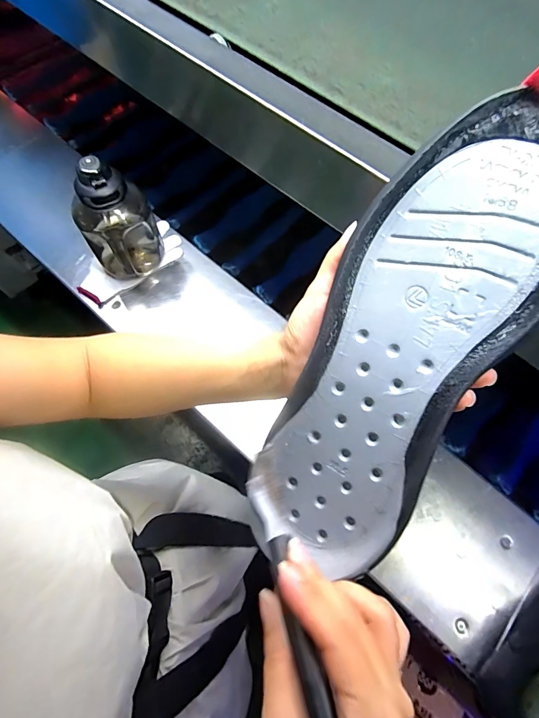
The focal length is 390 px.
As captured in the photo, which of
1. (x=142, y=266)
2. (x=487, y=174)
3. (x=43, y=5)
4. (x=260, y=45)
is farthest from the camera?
(x=142, y=266)

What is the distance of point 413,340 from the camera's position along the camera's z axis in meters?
0.230

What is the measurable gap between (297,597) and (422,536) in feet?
1.595

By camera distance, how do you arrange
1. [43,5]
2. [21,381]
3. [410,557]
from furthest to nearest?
[410,557], [43,5], [21,381]

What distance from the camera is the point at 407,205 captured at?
0.223m

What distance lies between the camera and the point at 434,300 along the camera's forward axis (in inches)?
8.86

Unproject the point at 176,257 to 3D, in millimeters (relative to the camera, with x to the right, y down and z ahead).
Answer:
(-170, -193, 723)

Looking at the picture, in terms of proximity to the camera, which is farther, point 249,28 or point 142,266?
point 142,266

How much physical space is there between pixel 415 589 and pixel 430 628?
0.153ft

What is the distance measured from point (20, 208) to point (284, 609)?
0.834m

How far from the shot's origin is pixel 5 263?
3.444ft

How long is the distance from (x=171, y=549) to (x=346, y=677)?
24.6 cm

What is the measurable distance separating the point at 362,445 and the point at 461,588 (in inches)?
18.38

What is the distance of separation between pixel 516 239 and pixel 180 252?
0.621m

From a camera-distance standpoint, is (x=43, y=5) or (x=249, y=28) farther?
(x=43, y=5)

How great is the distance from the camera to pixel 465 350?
218mm

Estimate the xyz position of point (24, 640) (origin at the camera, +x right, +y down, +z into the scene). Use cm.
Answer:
(-10.1, 11.6, 17.2)

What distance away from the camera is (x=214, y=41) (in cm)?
36.5

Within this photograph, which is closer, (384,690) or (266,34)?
(384,690)

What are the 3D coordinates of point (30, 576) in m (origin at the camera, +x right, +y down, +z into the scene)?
(-0.107, 0.097, 0.186)

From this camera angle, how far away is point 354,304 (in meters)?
0.242

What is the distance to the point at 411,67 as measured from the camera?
0.369 meters

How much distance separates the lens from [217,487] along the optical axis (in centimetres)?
53.9
